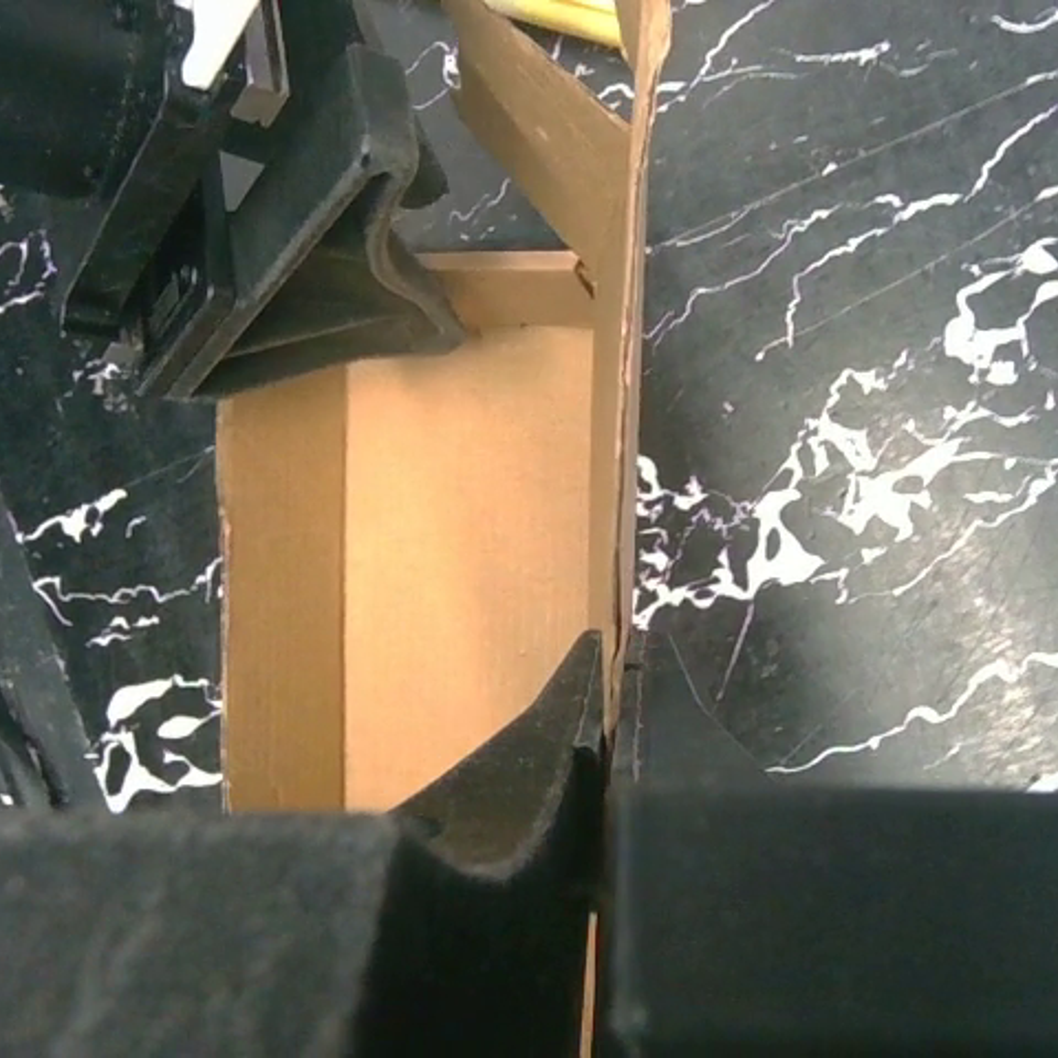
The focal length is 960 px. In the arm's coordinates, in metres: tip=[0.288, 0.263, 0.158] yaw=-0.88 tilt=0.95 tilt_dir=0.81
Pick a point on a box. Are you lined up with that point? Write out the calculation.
Box: pixel (426, 472)
Going straight down, the gripper lands at: (715, 630)
Error right in the picture ~ -0.085 m
Error up in the picture ~ 0.048 m
Picture right, in the arm's axes = (cos(yaw), sin(yaw)) = (cos(-0.88), sin(-0.88)) = (0.637, -0.771)
Picture up, in the arm's axes = (-sin(yaw), cos(yaw)) = (0.771, 0.637)
Move = error right * picture right + error up * picture up = -0.085 * (0.637, -0.771) + 0.048 * (0.771, 0.637) = (-0.017, 0.096) m
Target = tip + move = (0.288, 0.263) + (-0.017, 0.096) = (0.271, 0.359) m
Length of the move = sqrt((-0.017)**2 + 0.096**2) = 0.097 m
Lined up (within 0.02 m)? 0.097 >= 0.02, so no
